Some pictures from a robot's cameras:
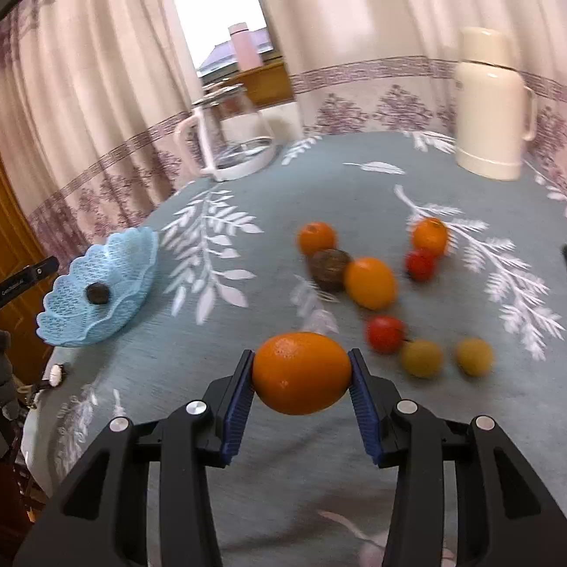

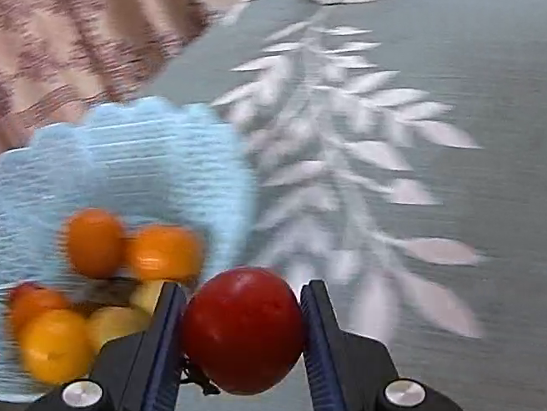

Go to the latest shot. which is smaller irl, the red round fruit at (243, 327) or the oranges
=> The red round fruit
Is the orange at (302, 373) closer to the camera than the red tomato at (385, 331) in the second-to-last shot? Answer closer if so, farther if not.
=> Closer
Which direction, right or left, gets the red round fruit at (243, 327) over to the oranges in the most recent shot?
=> Left
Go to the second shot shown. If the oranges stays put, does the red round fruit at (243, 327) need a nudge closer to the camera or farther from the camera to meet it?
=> Farther
